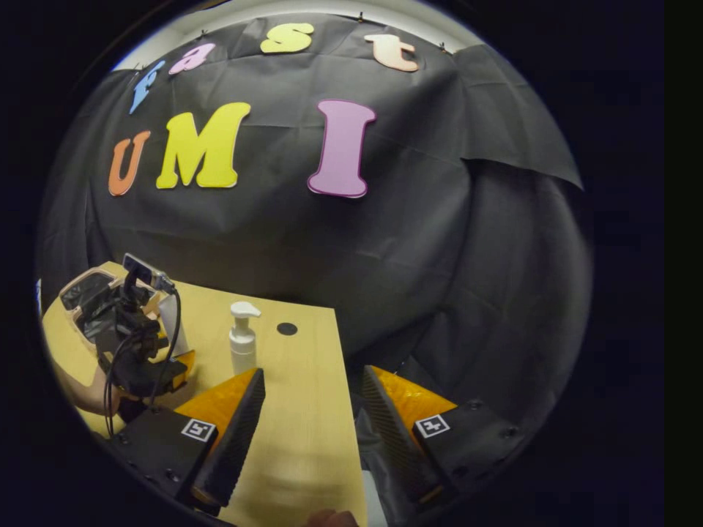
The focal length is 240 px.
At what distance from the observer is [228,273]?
0.70 m

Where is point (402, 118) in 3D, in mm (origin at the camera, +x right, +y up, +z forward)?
(187, 524, 626)

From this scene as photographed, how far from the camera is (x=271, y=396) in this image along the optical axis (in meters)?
0.36

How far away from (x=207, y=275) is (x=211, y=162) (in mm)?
422

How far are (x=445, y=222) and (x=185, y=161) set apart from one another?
87.5 cm

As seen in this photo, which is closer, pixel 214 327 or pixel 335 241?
pixel 214 327

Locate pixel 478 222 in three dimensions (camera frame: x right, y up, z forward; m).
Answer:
(0.454, 0.173, 0.757)

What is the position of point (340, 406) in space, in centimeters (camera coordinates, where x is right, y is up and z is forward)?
(-0.7, -30.1, 37.7)

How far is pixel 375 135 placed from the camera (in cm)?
62.0

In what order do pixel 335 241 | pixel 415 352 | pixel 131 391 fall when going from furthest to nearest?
pixel 415 352, pixel 335 241, pixel 131 391

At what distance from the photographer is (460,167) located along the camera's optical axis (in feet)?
2.44

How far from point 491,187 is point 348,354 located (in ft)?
2.89

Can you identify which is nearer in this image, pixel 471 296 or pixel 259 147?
pixel 259 147

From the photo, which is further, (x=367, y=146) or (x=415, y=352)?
(x=415, y=352)

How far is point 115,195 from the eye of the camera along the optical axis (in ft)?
1.71

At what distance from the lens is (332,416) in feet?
1.15

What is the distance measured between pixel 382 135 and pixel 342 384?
74.8 cm

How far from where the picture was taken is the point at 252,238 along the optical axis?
667 millimetres

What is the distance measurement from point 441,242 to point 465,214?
157 millimetres

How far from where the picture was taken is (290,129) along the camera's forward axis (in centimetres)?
57.3

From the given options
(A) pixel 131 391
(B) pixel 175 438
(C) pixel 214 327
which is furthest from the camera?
(C) pixel 214 327

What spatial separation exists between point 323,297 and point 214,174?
0.56m

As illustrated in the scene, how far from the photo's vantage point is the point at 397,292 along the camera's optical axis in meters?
0.81
